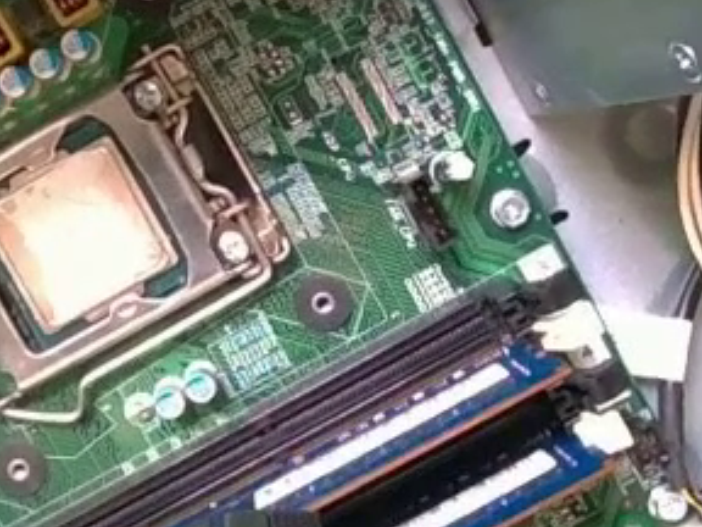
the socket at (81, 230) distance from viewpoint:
0.193 m.
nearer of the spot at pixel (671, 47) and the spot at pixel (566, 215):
The spot at pixel (671, 47).
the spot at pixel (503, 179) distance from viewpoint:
0.208 m.
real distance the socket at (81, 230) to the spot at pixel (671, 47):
0.114 m.
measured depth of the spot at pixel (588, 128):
0.219 m.
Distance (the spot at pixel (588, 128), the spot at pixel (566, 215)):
0.019 m.
